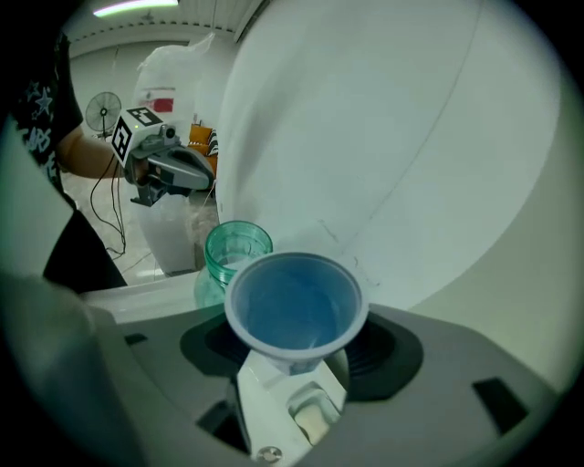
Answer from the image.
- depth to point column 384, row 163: 115 millimeters
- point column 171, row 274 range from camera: 831 millimeters
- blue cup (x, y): column 294, row 301
